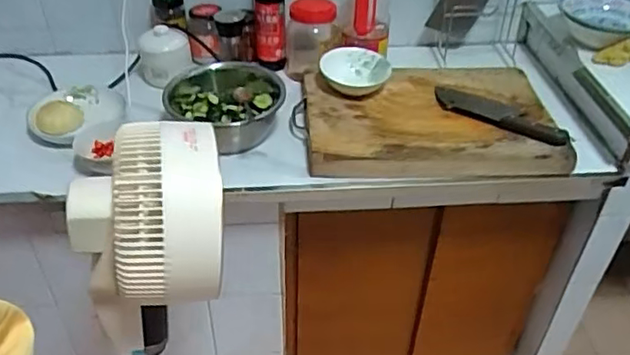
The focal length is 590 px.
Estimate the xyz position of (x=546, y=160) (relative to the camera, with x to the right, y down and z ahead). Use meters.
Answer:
(0.381, -0.028, 0.965)

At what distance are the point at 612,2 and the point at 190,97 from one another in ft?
2.741

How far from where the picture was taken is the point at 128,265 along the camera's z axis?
67.3cm

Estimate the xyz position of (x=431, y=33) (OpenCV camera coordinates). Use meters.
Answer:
(0.242, -0.299, 1.218)

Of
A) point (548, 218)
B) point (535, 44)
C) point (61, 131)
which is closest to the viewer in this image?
point (61, 131)

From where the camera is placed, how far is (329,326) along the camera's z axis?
4.474 ft

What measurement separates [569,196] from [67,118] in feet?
2.984

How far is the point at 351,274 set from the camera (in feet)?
4.085

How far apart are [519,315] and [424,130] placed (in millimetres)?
570

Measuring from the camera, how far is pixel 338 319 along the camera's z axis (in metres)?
1.347

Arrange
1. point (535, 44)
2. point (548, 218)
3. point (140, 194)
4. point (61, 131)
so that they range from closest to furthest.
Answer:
1. point (140, 194)
2. point (61, 131)
3. point (548, 218)
4. point (535, 44)

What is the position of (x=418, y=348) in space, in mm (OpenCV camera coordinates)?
(248, 410, 1405)

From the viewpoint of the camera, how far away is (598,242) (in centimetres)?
115.4

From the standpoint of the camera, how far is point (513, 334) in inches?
53.35

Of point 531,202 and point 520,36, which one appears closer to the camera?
point 531,202

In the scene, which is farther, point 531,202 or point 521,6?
point 521,6

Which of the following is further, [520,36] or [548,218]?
[520,36]

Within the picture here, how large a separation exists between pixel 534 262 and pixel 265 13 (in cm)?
73.5

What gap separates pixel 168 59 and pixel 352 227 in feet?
1.545

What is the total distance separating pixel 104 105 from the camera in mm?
1089

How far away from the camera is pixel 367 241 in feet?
3.806

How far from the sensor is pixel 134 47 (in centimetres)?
117.0

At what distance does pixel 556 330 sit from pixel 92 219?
1.070m
